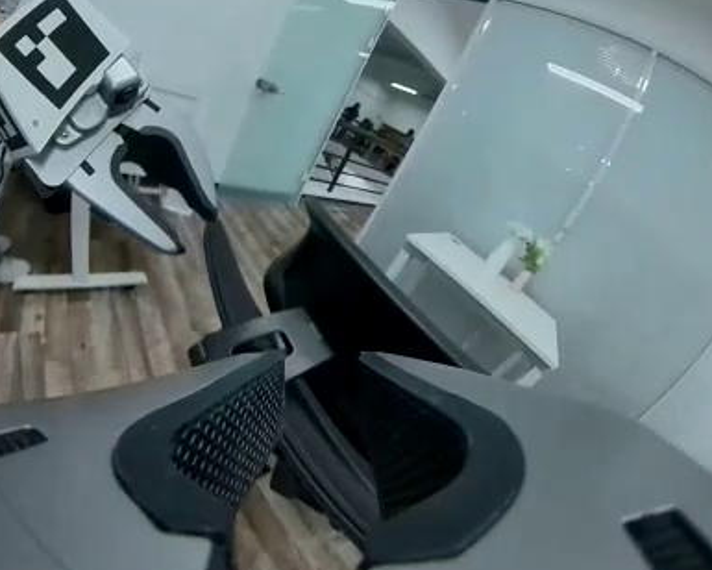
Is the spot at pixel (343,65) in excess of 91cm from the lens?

yes

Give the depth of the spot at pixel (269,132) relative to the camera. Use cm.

about 182.6cm

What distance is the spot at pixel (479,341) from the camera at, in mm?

about 1725mm

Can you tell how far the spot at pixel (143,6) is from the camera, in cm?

about 71.8cm

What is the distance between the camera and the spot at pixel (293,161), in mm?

about 2201mm

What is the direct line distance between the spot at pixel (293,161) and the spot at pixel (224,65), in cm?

about 102.5cm

